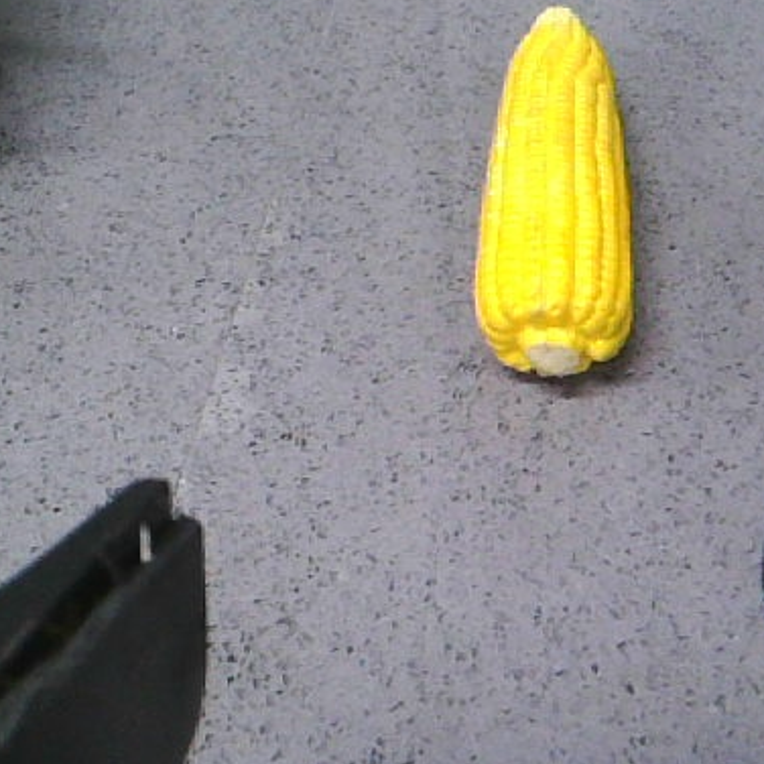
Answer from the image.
left or right for the corn at column 553, row 271
A. right B. left
A
Distance from the jaw tips to the corn at column 553, row 271 along the approach axis?
A. 11 centimeters B. 19 centimeters
B
